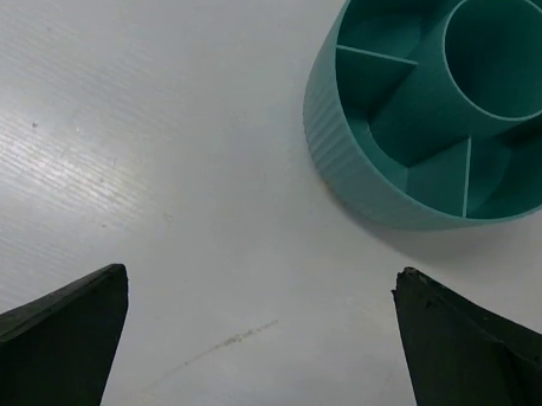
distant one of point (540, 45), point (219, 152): point (219, 152)
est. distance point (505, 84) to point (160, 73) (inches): 8
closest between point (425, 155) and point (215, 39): point (425, 155)
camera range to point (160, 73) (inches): 12
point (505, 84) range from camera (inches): 10
